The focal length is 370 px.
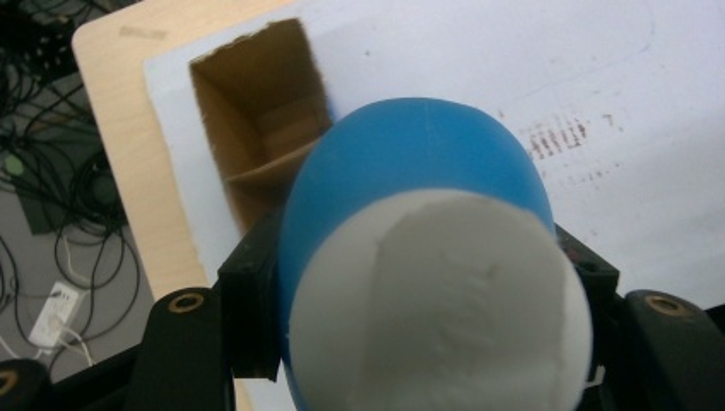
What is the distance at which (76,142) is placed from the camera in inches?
45.73

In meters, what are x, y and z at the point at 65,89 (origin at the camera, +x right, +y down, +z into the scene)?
(-0.945, -0.369, 1.170)

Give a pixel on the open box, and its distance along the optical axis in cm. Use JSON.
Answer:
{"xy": [257, 129], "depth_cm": 44.1}

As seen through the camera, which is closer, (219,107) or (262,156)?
(219,107)

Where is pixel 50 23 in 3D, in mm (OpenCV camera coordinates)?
(-936, -548, 1105)

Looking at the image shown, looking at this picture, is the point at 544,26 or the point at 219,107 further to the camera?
the point at 544,26

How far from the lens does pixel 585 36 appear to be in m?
0.431

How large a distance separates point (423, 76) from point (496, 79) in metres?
0.086

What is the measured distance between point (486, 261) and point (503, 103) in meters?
0.428

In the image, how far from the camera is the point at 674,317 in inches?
2.47

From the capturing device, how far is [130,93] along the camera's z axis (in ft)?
1.583

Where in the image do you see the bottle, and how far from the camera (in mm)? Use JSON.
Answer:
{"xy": [419, 172], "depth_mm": 70}

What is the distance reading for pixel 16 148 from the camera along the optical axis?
3.870 feet

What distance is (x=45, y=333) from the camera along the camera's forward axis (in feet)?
3.990

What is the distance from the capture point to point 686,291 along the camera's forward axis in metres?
0.422

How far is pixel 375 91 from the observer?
44.8 centimetres

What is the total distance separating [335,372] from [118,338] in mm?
1445

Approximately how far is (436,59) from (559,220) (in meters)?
0.239

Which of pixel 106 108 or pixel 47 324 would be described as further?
pixel 47 324
